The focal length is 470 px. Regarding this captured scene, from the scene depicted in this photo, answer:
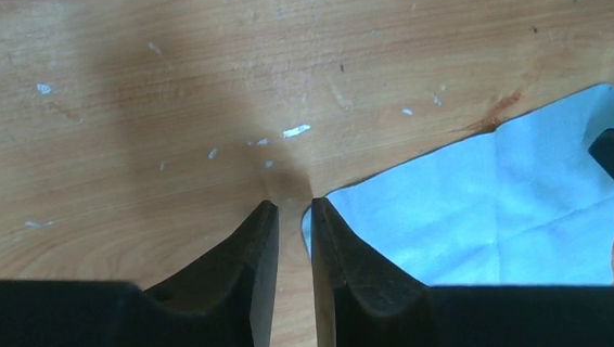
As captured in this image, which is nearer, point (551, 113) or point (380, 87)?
point (380, 87)

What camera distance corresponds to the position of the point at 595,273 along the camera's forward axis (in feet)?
0.730

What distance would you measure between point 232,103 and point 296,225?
0.048 metres

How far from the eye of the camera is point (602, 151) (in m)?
0.174

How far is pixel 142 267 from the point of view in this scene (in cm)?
14.7

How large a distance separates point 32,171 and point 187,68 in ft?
0.165

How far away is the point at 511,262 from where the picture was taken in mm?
201

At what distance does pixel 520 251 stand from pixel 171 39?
162mm

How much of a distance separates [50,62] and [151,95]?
0.026m

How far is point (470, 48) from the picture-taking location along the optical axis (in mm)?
151

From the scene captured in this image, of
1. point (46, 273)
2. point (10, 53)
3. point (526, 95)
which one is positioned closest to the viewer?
point (10, 53)

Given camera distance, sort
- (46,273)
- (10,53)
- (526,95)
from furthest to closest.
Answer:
1. (526,95)
2. (46,273)
3. (10,53)

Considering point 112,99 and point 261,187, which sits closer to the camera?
point 112,99

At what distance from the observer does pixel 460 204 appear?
178 mm

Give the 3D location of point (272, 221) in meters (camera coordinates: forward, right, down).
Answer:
(0.131, -0.010, 0.013)

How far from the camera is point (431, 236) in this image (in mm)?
180

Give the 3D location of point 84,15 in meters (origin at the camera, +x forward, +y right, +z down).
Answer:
(0.112, -0.055, -0.039)

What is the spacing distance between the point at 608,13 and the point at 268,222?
14.0cm

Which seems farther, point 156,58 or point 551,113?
point 551,113

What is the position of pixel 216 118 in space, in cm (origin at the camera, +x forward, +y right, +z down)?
(13.4, -2.6, -1.6)

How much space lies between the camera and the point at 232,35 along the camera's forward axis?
0.125 m

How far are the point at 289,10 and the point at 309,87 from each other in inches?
0.92

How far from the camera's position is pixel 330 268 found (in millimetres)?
90
